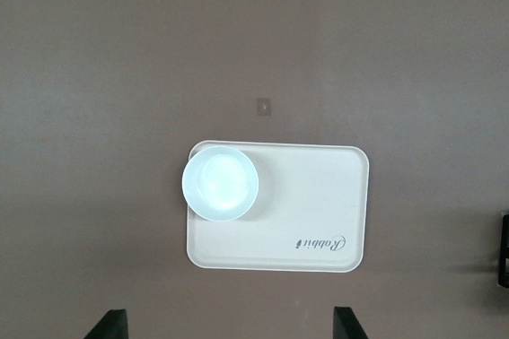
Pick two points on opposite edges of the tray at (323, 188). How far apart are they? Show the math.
Real size ~ 21.9 cm
Edge pixels: (275, 270), (279, 145)
Size in the image = sqrt((279 - 275)**2 + (270 - 145)**2) = 125 px
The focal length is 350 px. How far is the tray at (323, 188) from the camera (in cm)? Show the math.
Distance from the camera = focal length * real size / size in the image = 350 * 21.9 / 125 = 61.3 cm
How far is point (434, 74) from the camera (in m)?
0.589
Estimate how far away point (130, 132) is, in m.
0.586
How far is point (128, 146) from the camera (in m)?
0.588
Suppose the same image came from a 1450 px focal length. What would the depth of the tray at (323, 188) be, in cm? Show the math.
Distance from the camera = focal length * real size / size in the image = 1450 * 21.9 / 125 = 254.0 cm
